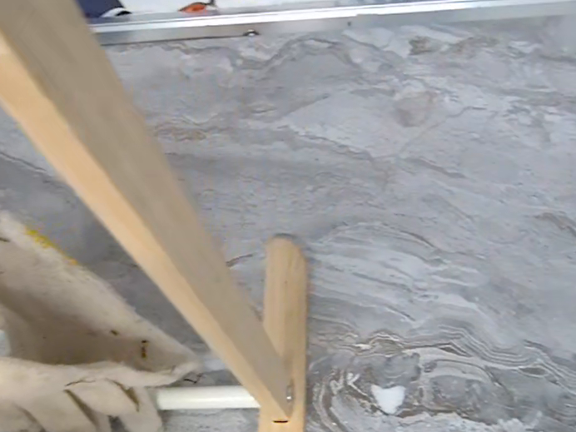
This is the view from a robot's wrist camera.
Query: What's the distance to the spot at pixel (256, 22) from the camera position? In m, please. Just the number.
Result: 0.551
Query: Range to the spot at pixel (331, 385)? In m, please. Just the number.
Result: 0.369
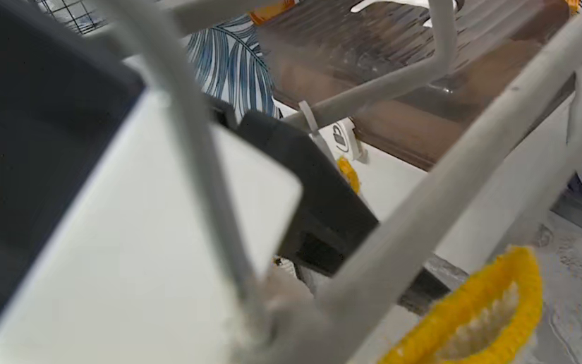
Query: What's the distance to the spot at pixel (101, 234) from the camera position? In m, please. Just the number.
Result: 0.072
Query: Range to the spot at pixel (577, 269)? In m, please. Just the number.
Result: 0.426
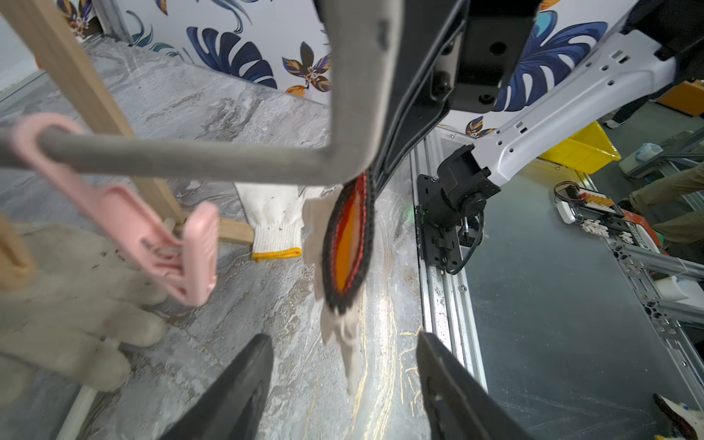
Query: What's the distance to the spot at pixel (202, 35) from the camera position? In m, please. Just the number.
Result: 0.585
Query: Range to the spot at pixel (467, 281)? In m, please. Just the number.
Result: 0.438
